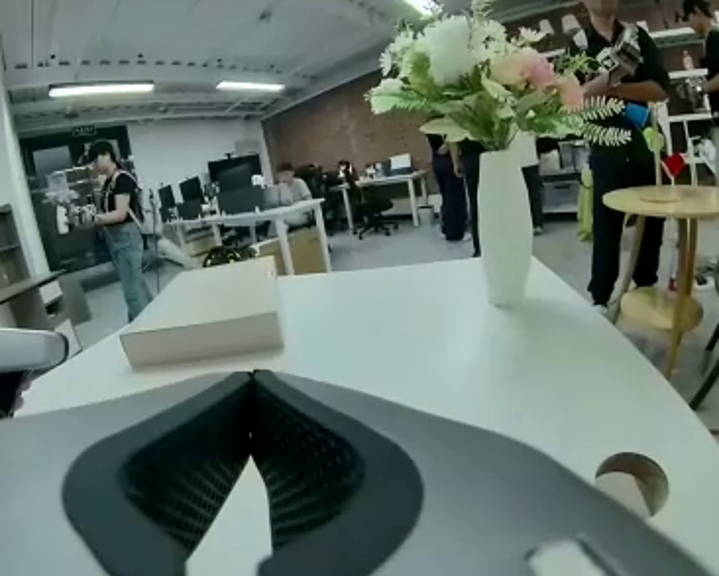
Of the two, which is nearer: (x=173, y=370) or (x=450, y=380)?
(x=450, y=380)

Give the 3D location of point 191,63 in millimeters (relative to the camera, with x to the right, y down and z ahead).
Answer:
(-2074, -3017, 2827)

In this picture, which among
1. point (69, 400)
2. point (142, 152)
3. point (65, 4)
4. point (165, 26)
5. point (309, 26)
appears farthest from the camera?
point (142, 152)

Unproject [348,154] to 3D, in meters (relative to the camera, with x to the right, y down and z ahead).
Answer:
(-0.097, -2.282, 4.892)

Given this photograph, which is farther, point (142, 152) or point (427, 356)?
point (142, 152)

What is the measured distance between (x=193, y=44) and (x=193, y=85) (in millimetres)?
1256

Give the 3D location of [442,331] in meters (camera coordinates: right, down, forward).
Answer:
(0.112, 0.058, 0.420)

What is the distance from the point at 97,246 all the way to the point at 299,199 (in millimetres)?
3557

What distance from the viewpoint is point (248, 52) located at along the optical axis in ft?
10.047

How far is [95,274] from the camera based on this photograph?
3512 mm

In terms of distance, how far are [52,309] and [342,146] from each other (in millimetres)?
4836

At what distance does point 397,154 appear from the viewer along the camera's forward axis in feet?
14.852

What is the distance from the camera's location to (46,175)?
8.747ft

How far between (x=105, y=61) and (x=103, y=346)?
149.42 inches

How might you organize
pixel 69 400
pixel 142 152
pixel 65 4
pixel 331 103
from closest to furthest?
pixel 69 400
pixel 65 4
pixel 142 152
pixel 331 103

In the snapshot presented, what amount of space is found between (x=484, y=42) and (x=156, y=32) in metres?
3.528

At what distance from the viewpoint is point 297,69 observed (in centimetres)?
402.8

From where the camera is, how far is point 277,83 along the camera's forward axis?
3.998 metres

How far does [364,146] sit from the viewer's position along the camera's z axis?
4725 mm

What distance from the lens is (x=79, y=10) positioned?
102.8 centimetres

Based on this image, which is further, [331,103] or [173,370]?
[331,103]

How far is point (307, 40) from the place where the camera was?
3256mm

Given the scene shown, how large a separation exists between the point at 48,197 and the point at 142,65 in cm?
261.4
